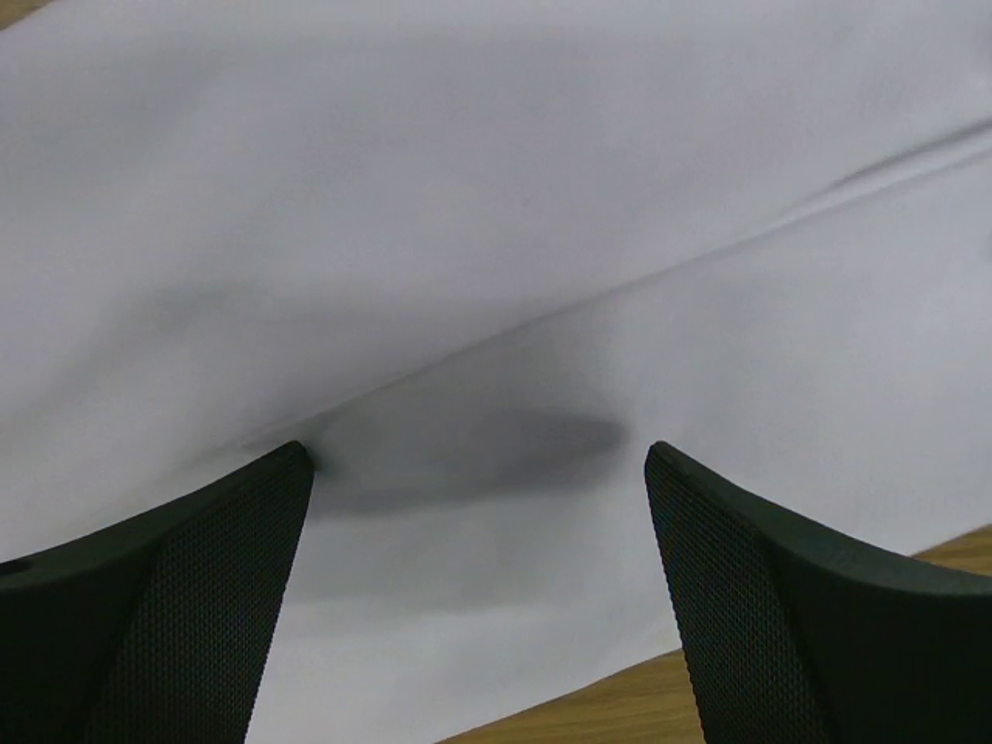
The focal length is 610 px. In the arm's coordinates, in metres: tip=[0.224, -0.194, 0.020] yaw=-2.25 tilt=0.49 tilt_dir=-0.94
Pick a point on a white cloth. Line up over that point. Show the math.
White cloth: pixel (273, 208)
Spot straight below the gripper: (471, 439)
Gap right in the picture: about -0.041 m
Gap up in the picture: about 0.060 m
Picture right, in the arm's axes = (cos(yaw), sin(yaw)) = (cos(-2.25), sin(-2.25)) = (-0.628, -0.778)
Picture up, in the arm's axes = (-sin(yaw), cos(yaw)) = (0.778, -0.628)
Move = gap right * picture right + gap up * picture up = -0.041 * (-0.628, -0.778) + 0.060 * (0.778, -0.628) = (0.072, -0.006) m
Target = tip + move = (0.224, -0.194) + (0.072, -0.006) = (0.296, -0.200) m
Distance to move = sqrt(0.072^2 + (-0.006)^2) = 0.072 m
Lined up before moving (within 0.02 m)? 0.072 >= 0.02, so no
